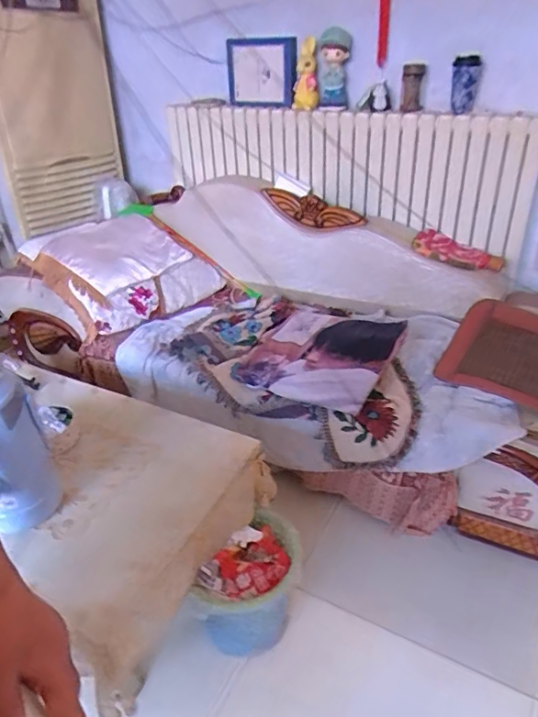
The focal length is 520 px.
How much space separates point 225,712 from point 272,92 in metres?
1.879

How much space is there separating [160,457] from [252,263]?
116.8cm

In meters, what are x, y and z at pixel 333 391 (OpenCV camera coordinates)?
(0.180, 0.093, 1.433)

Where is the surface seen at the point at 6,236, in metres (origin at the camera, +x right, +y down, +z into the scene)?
(-1.082, -0.506, 2.131)

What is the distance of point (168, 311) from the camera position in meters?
1.948

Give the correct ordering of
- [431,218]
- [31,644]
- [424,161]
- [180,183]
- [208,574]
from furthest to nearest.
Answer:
1. [180,183]
2. [431,218]
3. [424,161]
4. [208,574]
5. [31,644]

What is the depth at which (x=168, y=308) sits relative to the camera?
194.3cm

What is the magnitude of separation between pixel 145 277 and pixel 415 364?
101.6cm

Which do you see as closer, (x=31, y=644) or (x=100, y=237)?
(x=31, y=644)

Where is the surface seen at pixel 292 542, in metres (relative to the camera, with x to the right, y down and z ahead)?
(0.056, 0.441, 1.236)

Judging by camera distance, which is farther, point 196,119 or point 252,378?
point 196,119

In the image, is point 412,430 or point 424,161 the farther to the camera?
point 424,161

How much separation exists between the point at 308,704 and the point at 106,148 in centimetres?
212.5

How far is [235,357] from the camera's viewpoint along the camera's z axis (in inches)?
66.08

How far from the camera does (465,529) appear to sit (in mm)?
1435

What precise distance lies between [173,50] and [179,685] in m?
2.129

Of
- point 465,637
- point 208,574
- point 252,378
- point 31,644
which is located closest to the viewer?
point 31,644

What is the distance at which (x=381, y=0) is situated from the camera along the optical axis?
141.9 cm

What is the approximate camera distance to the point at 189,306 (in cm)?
198.7

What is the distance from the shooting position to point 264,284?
6.977 feet

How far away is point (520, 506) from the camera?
1316 mm

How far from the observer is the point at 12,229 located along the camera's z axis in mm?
2112

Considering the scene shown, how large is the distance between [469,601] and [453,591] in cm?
4.2
